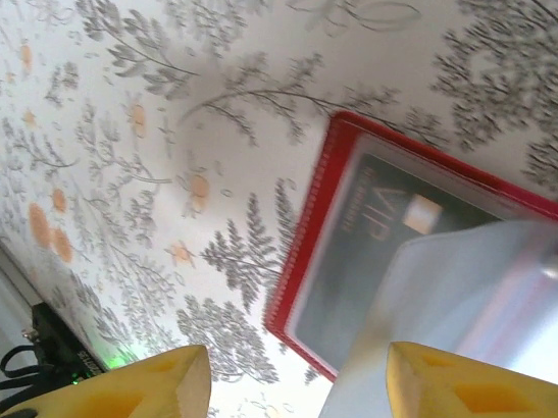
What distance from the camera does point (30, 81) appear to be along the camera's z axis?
297 millimetres

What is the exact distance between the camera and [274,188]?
0.557 ft

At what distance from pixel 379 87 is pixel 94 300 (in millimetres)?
273

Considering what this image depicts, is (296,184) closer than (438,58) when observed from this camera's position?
No

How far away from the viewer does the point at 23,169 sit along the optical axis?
342mm

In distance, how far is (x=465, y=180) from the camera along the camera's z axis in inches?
4.58

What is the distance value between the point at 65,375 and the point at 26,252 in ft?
0.411

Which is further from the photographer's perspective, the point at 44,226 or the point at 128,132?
the point at 44,226

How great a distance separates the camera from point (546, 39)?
0.100 metres

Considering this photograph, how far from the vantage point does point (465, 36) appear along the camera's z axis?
0.368ft

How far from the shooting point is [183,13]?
7.17 inches

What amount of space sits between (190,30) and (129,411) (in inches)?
6.35

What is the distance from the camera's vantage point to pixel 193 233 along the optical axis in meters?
0.213

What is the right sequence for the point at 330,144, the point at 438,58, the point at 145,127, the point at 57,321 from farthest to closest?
the point at 57,321 > the point at 145,127 > the point at 330,144 > the point at 438,58

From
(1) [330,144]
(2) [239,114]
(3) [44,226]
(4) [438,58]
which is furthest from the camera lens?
(3) [44,226]

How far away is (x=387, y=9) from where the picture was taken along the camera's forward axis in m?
0.124

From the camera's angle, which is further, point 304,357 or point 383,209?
point 304,357

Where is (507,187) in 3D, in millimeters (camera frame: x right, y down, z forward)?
(66, -6, 112)

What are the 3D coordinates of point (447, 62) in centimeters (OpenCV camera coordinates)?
(5.0, -4.4, 11.7)

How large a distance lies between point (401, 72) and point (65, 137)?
243 millimetres

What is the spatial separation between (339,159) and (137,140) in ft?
0.435

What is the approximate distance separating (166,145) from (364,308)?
13.1 centimetres

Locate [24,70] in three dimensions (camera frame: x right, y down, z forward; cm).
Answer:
(-18.8, -10.2, 29.8)
